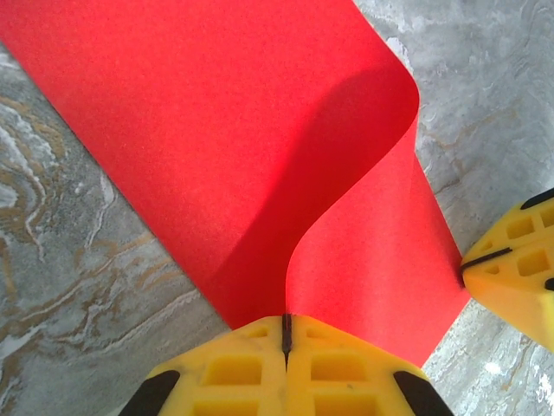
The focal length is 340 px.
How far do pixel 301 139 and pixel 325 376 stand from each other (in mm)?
68

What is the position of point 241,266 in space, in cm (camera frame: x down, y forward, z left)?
(1.7, 9.8, 1.1)

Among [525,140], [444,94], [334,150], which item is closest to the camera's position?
[334,150]

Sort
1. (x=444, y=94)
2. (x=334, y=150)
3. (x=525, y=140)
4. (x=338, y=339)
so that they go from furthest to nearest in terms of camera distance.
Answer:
(x=525, y=140) → (x=444, y=94) → (x=334, y=150) → (x=338, y=339)

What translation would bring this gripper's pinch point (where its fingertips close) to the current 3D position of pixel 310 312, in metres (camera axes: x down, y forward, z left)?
(-0.001, 0.017, -0.008)

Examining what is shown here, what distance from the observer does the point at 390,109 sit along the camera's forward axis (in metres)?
0.125

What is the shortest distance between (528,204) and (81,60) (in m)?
0.167

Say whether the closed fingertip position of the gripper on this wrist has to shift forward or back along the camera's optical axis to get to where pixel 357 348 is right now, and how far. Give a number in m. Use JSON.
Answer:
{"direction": "back", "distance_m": 0.023}

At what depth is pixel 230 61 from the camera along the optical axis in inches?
3.73

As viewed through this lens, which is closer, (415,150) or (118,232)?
(118,232)

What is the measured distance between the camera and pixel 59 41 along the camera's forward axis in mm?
74

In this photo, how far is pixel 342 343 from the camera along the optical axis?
0.073 metres

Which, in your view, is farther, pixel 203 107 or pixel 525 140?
pixel 525 140

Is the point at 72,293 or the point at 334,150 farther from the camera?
the point at 334,150

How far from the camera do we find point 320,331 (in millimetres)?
79

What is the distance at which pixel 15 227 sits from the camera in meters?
0.072

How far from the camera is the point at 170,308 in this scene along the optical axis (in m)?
0.089

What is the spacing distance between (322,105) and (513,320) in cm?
11.2

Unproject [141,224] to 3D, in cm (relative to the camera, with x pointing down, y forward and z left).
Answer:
(0.4, 8.5, 3.5)

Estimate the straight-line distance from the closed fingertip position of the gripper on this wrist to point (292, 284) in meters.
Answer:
0.018

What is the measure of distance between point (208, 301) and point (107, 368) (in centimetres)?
2.9

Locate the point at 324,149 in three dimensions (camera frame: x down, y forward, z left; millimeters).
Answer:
(-19, 112, -14)

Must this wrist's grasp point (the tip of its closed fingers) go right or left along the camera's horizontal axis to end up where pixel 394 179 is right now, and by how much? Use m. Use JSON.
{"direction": "right", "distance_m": 0.041}

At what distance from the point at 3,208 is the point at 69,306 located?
2.6 cm

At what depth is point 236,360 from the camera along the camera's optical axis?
6.9 cm

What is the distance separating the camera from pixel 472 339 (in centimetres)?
15.7

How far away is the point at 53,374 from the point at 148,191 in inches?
1.84
